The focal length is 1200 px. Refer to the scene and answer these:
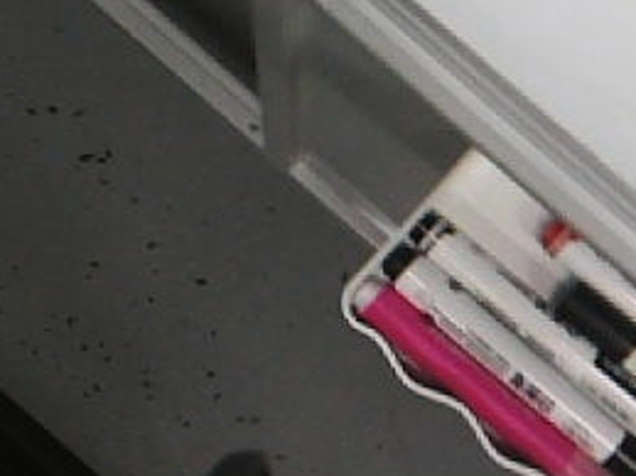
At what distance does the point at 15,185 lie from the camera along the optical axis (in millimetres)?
1123

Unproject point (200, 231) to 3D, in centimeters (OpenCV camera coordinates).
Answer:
(-10.6, -0.6, 111.9)

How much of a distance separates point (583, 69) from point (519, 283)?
0.580 ft

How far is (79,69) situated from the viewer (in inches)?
45.02

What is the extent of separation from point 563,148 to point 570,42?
28mm

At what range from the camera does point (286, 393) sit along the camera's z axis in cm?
109.4

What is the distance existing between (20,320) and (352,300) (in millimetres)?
728

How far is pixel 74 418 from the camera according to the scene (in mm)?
1087

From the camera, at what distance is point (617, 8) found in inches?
10.10

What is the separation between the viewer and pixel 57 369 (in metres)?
1.094

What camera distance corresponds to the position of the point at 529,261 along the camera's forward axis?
442 mm

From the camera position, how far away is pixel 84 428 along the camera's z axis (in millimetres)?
1085

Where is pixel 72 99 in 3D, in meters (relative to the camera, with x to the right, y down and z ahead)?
(-0.223, -0.128, 1.139)

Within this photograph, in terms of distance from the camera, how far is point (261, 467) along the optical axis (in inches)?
4.51

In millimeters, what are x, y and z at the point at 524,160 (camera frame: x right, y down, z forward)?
(50, -19, 290)
